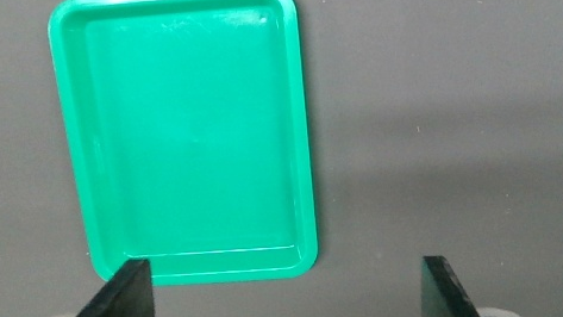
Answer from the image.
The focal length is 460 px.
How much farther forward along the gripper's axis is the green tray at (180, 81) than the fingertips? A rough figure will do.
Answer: About 36 cm
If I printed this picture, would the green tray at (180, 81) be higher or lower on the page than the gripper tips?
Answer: Higher
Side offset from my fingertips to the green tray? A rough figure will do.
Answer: Left 14 cm
